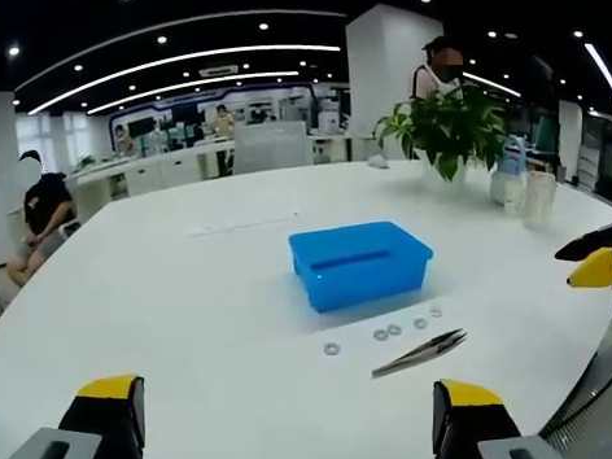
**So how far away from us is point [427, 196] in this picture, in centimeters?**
About 74 cm.

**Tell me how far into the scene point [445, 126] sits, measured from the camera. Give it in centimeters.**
58 cm, roughly.

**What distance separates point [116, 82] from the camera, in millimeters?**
The camera is 3645 mm from point [116, 82].

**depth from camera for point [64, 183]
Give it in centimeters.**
About 139 cm from the camera.

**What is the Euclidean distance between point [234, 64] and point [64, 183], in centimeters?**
About 404 cm apart.

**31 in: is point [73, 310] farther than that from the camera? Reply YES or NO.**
NO

